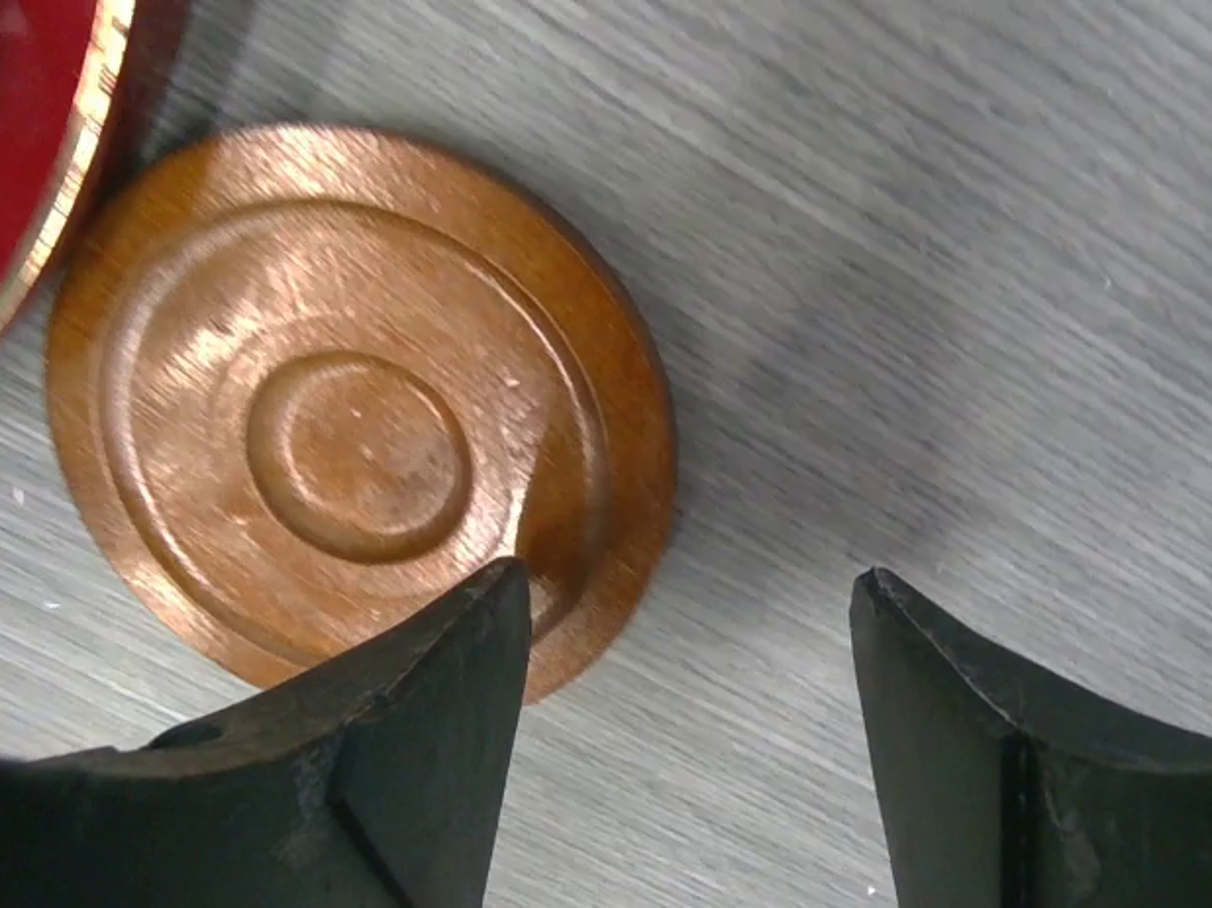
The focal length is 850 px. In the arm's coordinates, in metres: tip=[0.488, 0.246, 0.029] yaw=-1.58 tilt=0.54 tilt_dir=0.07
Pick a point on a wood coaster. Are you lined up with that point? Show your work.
Wood coaster: pixel (359, 393)
Spot straight below the gripper: (691, 561)
Gap right in the image ≈ -0.055 m
Gap up in the image ≈ 0.033 m
Image right, in the arm's axes = (cos(yaw), sin(yaw)) = (cos(-1.58), sin(-1.58)) = (-0.009, -1.000)
Image up, in the arm's axes = (-sin(yaw), cos(yaw)) = (1.000, -0.009)
Move = gap right × image right + gap up × image up = -0.055 × (-0.009, -1.000) + 0.033 × (1.000, -0.009) = (0.033, 0.055) m
New position = tip + move = (0.488, 0.246) + (0.033, 0.055) = (0.521, 0.301) m
Length of the move = √(0.033² + 0.055²) = 0.064 m
Lined up (within 0.02 m)? 0.064 ≥ 0.02, so no
